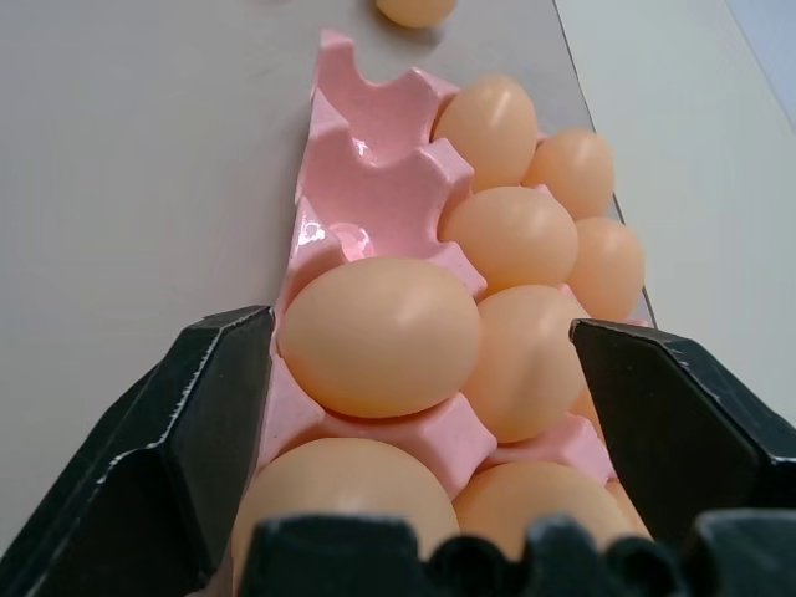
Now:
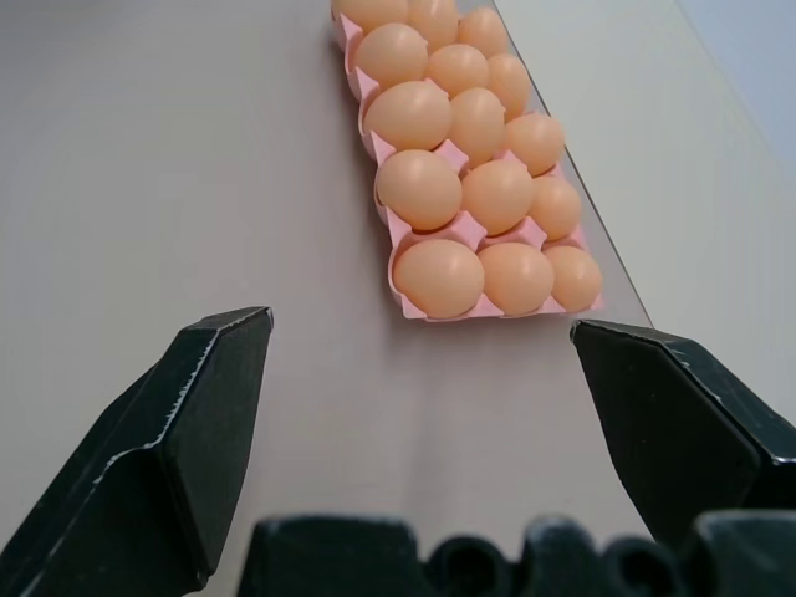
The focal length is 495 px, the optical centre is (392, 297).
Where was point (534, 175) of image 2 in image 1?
hidden
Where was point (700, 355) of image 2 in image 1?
on the gripper
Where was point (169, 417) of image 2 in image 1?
on the gripper
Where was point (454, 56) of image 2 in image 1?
[517, 208]
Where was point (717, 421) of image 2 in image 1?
on the gripper
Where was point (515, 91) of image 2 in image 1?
[617, 288]
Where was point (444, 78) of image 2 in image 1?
[488, 247]
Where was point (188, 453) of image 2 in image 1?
on the gripper
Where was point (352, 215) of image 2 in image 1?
hidden
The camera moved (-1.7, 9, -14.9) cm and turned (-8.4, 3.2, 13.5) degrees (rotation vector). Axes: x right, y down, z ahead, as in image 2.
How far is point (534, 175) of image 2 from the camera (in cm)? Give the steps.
Same point in image 1: hidden, so can't triangulate
Depth ~ 31.4 cm
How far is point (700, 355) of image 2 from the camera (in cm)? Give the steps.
Same point in image 1: it moves with the camera, so can't triangulate
Depth ~ 7.0 cm
